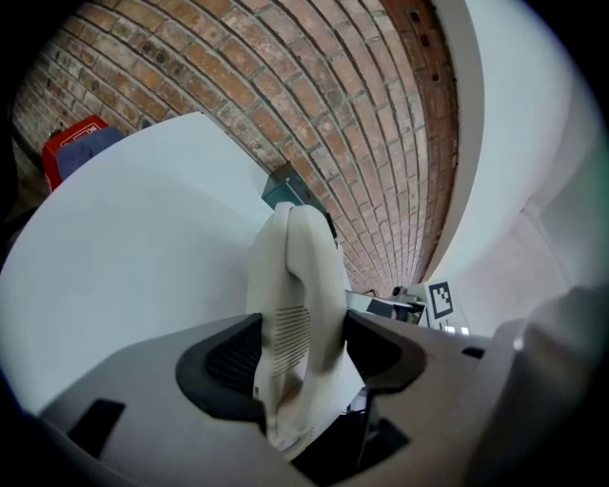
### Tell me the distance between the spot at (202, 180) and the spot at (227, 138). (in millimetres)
Roughly 204mm

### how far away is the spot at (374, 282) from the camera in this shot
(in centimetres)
Roughly 140.3cm

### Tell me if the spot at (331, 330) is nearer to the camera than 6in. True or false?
True

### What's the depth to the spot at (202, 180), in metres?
Roughly 0.190m

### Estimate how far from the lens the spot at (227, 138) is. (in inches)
Roughly 11.7in

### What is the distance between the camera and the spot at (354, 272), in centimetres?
Roughly 109.9cm

